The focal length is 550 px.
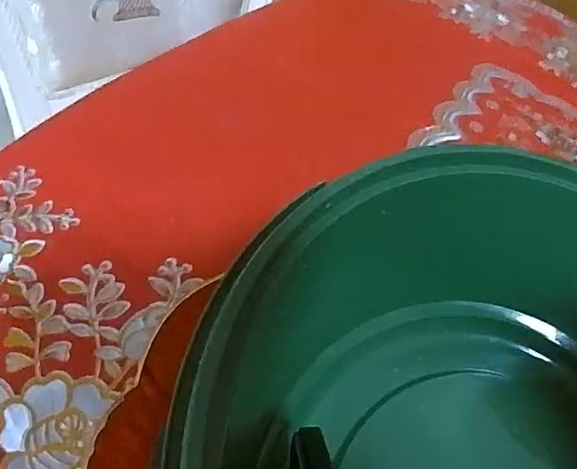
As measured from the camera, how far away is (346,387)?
141 millimetres

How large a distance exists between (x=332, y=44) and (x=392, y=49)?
0.152 ft

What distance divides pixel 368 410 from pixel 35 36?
617mm

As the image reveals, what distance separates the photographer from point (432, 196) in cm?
13.7

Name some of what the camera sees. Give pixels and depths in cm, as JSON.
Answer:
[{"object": "red floral tablecloth", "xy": [246, 108], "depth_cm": 30.3}]

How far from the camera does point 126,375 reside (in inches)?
7.10

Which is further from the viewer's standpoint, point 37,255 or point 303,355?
point 37,255

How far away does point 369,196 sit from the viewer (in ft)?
0.40

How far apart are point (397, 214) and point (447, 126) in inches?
8.35

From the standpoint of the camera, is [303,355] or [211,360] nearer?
[211,360]

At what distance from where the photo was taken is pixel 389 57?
1.243 feet

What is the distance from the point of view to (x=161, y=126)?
0.925ft

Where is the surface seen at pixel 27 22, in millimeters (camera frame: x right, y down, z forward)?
(-299, -262, 563)

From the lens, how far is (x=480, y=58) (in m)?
0.41

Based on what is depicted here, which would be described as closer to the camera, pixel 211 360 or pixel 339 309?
pixel 211 360

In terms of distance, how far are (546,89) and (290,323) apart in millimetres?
374

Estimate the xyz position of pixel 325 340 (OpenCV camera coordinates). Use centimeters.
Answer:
(1.0, 2.7, 13.7)

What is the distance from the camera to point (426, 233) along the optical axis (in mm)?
143
